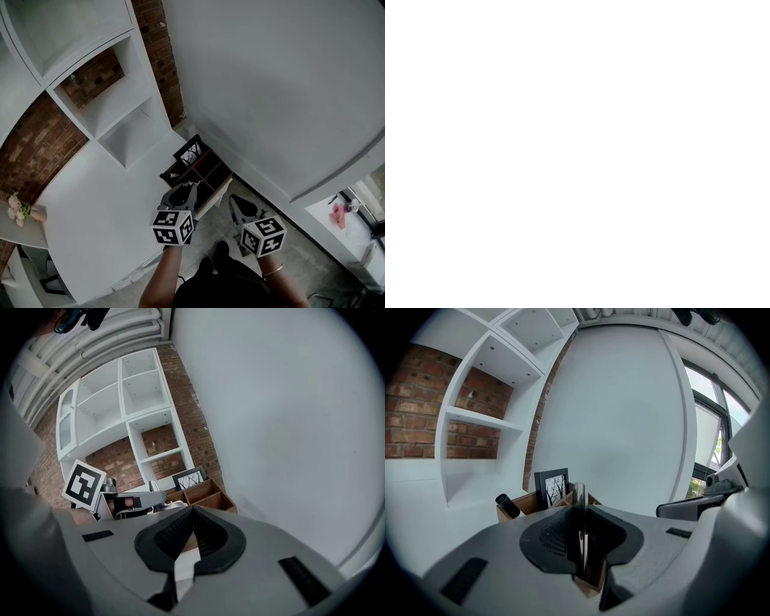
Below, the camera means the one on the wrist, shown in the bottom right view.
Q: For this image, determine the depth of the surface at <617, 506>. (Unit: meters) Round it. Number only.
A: 0.52
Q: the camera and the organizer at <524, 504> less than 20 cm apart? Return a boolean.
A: true
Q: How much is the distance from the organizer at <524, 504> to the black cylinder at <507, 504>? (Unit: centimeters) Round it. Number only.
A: 5
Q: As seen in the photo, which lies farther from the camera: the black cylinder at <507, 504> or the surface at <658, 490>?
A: surface at <658, 490>
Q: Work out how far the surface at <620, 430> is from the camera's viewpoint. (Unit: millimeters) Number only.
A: 505
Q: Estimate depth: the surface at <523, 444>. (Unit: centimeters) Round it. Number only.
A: 32
